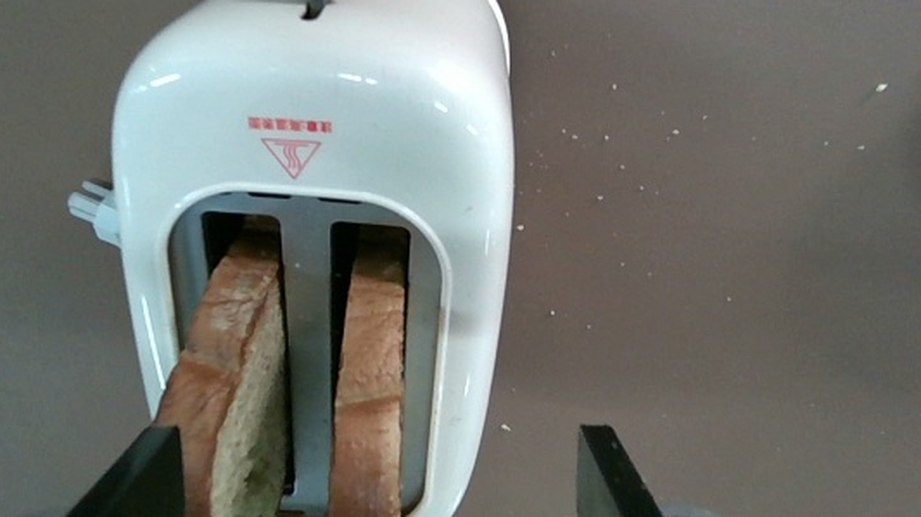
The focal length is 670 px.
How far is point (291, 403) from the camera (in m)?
0.249
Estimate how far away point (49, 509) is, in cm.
52.6
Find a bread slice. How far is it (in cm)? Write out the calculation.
Position in the image: (363, 490)
Edges: (336, 409), (400, 413)
Size in pixels = √((400 − 336)² + (413 − 409)²) = 64 px
True size ≈ 1.7 cm
Depth = focal length × true size ÷ size in pixels = 670 × 1.7 ÷ 64 = 17.8 cm
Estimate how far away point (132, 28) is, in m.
0.348
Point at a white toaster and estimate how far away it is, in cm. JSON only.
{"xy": [363, 113], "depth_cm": 18.9}
